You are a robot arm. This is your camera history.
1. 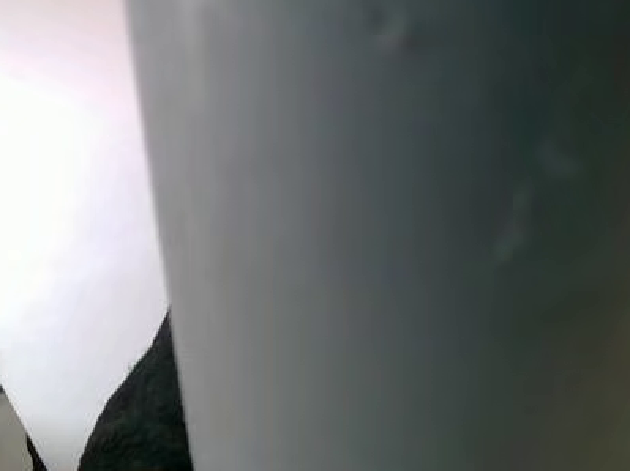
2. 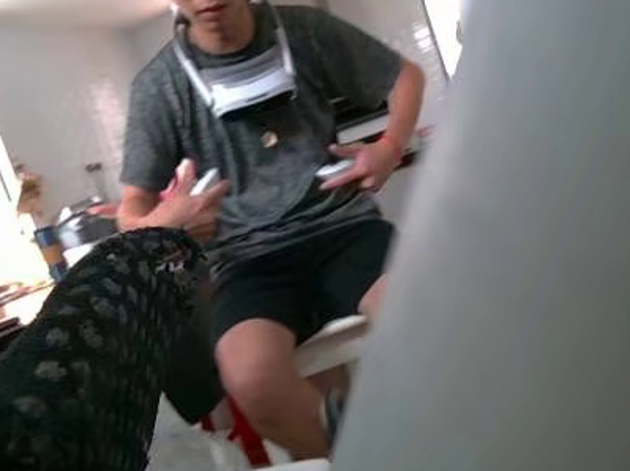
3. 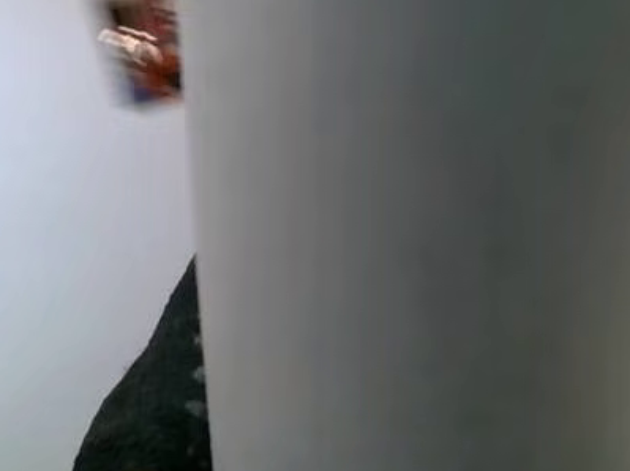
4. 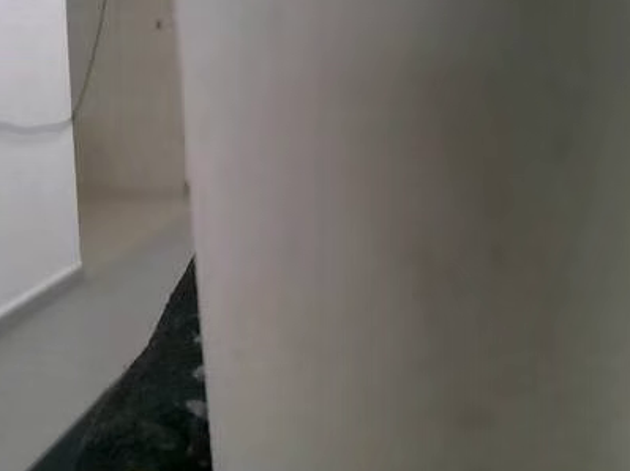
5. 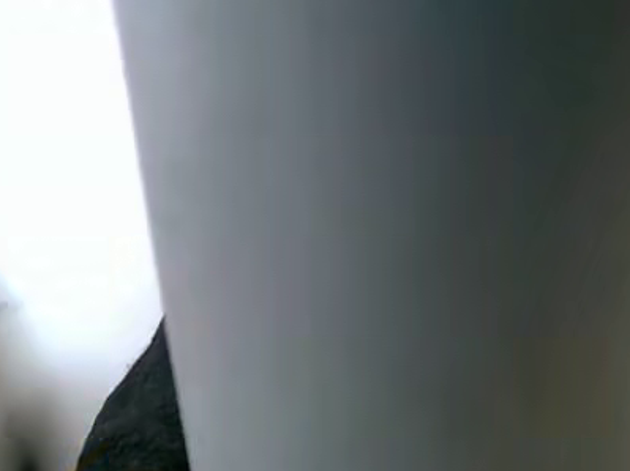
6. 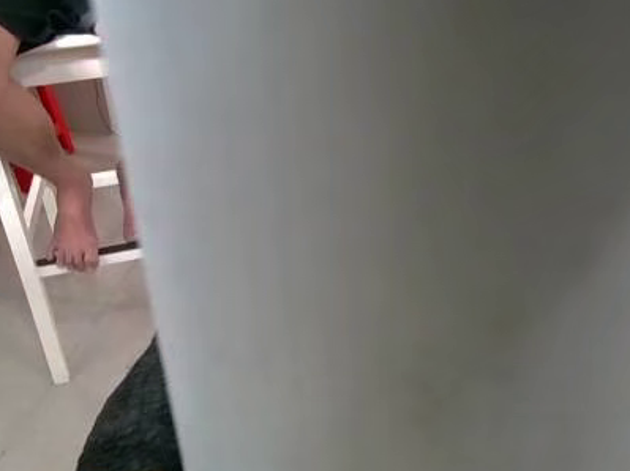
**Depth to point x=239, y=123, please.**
0.046 m

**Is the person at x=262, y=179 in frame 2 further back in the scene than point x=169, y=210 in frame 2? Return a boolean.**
true

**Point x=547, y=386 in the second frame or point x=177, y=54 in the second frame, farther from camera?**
point x=177, y=54 in the second frame

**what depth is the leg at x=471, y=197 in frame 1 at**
0.048 m

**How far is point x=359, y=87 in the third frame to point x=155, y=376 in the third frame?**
0.039 m

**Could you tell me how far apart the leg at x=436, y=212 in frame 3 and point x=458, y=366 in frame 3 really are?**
0.015 m

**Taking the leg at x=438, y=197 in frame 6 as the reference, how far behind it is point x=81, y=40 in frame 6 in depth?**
0.858 m

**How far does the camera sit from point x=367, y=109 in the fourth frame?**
0.047 m

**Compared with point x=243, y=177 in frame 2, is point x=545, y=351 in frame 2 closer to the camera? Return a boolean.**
true

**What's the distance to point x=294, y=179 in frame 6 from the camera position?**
0.046 m

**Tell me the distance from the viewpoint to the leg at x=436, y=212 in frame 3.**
0.051 m

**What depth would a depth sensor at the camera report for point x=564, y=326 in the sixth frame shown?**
0.048 m

